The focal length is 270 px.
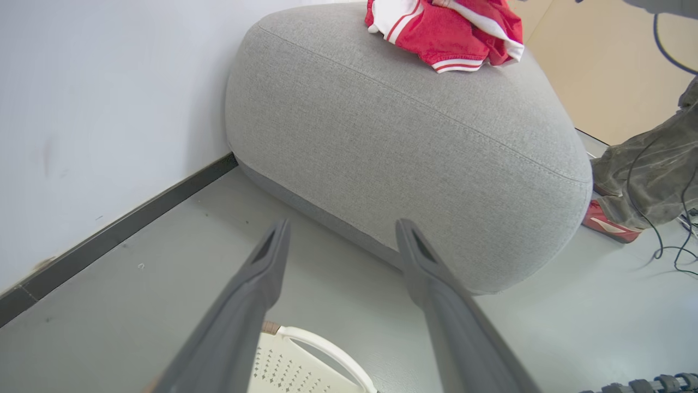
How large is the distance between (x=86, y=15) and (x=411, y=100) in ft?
1.17

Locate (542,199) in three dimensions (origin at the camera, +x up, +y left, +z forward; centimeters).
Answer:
(-1.1, -22.6, 31.1)

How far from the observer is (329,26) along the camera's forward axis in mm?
370

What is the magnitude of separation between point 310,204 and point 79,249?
1.125 ft

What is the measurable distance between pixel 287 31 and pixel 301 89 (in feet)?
0.27

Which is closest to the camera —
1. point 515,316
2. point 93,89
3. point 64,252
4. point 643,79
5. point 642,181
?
point 93,89

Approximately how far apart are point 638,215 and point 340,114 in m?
1.00

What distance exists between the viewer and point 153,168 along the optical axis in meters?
0.43

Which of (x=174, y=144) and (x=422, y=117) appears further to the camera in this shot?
(x=174, y=144)

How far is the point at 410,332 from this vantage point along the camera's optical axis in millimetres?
451

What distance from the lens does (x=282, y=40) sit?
354 millimetres

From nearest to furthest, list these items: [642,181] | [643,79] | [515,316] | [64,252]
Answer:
[64,252], [515,316], [642,181], [643,79]

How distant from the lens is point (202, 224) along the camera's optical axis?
0.48m

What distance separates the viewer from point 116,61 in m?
0.30

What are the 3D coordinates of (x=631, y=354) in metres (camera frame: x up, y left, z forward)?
(-0.367, -0.628, 0.554)

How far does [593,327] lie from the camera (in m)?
0.58

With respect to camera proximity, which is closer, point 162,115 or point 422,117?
point 422,117

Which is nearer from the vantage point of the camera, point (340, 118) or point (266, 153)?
point (340, 118)

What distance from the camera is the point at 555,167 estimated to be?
1.009ft

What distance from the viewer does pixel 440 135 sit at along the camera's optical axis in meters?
0.32

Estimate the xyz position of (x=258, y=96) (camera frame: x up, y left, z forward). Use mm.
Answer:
(134, 132, 384)

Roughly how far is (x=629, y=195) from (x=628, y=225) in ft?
0.31

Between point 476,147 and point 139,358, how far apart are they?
490mm
